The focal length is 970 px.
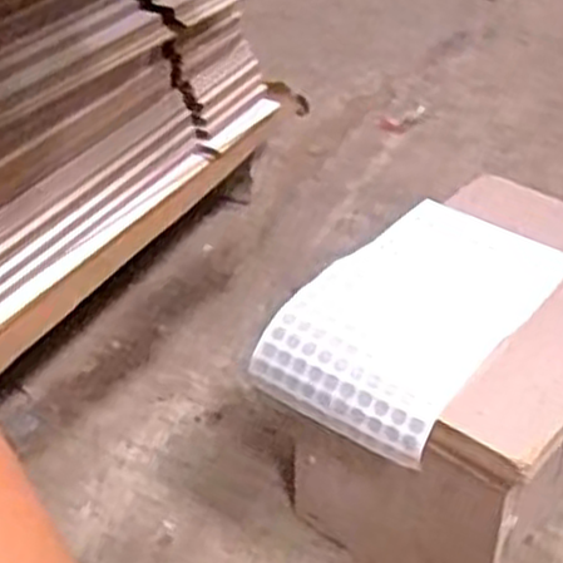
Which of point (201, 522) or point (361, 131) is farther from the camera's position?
point (361, 131)

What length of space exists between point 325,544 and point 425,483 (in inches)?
5.44

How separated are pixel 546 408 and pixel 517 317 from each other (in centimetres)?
8.6

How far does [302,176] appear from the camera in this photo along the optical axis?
3.810ft

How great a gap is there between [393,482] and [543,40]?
1084mm

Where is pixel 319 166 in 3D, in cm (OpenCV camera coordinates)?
(4.7, -14.3, 119.2)

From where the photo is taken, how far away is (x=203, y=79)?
96.2 centimetres

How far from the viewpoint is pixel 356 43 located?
1.542m

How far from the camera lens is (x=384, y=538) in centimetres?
66.3

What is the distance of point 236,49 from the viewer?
100.2 cm

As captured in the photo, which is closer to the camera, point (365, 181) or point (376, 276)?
point (376, 276)

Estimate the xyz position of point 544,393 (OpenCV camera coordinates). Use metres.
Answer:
(0.153, 0.065, 0.560)

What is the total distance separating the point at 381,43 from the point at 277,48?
0.543 feet

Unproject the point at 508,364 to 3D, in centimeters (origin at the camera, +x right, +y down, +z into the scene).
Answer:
(13.8, 5.0, 58.5)

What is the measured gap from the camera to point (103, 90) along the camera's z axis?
824 millimetres

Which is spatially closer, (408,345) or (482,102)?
(408,345)

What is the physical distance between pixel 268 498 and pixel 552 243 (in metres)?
0.283

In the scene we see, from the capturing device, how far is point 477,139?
1.225m

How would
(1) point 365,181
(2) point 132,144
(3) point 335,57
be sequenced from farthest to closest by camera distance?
(3) point 335,57, (1) point 365,181, (2) point 132,144

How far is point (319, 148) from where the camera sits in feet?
4.049

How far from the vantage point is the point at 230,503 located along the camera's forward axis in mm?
741

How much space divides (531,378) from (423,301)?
0.090 meters

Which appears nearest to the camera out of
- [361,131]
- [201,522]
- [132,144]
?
[201,522]
